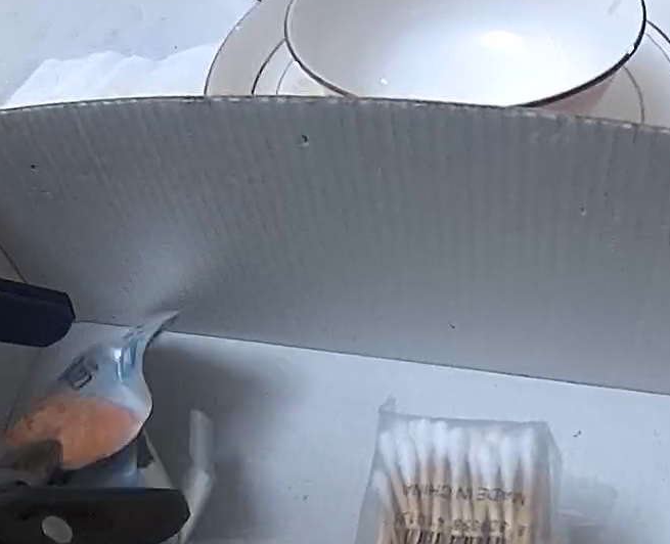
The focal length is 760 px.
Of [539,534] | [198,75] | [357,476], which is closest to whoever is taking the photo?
[539,534]

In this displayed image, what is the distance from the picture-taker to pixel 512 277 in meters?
0.206

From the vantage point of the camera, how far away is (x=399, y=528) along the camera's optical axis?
138mm

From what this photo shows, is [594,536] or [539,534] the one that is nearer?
[539,534]

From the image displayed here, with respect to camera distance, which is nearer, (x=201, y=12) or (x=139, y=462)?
(x=139, y=462)

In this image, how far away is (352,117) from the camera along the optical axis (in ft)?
0.591

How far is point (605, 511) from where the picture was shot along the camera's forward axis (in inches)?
8.22

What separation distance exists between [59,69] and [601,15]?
1.042ft

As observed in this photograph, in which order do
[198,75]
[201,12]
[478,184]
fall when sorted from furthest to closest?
[201,12] > [198,75] > [478,184]

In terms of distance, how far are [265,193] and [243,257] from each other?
0.031 meters

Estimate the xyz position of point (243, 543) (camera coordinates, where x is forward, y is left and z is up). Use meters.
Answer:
(0.222, 0.029, -0.081)

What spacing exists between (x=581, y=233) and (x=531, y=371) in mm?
68

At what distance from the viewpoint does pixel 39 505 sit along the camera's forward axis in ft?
0.465

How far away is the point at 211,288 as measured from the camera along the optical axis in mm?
251

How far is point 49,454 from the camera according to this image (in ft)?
0.671

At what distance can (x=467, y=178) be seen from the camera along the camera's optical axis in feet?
0.603

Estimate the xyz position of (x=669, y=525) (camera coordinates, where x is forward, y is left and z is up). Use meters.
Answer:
(0.202, -0.099, -0.074)

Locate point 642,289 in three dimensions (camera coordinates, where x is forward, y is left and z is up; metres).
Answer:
(0.193, -0.082, -0.003)

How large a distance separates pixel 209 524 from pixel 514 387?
0.354 ft

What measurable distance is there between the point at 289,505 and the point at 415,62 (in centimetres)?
15.7

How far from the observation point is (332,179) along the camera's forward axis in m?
0.197

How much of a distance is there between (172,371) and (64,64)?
9.74 inches

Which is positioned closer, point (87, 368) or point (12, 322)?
point (12, 322)
